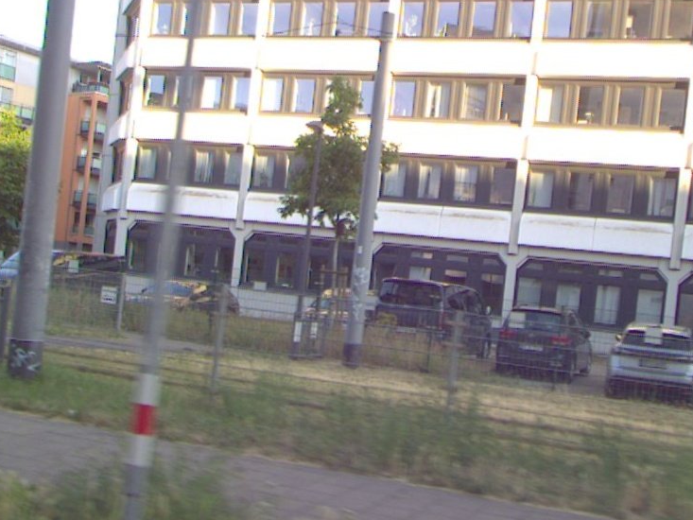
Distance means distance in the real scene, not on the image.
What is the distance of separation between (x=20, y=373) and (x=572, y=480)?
551 centimetres

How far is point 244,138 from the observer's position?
40.7m

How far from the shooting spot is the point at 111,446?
7.40 meters

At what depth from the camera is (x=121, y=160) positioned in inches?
1801

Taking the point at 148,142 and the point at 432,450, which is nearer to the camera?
the point at 432,450

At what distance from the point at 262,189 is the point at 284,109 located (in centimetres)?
345

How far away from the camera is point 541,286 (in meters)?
35.6

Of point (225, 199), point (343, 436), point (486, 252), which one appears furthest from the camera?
point (225, 199)

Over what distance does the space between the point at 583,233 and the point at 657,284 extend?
3.23 metres

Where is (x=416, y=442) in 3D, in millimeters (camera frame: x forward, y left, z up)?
(7533, -573, -1440)

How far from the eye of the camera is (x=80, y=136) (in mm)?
78123

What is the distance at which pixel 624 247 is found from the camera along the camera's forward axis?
34.2 meters

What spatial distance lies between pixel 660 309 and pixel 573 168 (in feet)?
19.9

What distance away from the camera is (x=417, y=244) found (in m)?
37.5

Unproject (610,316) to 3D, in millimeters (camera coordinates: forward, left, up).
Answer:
(34816, -9944, -2041)

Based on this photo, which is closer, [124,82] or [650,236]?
[650,236]

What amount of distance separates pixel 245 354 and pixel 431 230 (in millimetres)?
18381

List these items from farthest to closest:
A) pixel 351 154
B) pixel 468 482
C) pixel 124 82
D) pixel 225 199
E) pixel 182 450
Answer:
pixel 124 82 > pixel 225 199 > pixel 351 154 > pixel 182 450 > pixel 468 482

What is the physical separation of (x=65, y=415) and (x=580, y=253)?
28979 mm

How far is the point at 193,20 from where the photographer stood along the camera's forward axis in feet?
10.6

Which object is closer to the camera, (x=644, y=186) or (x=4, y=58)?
(x=644, y=186)

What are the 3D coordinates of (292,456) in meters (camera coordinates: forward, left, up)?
(7.58, 0.44, -1.55)

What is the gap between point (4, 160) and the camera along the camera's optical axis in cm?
4811
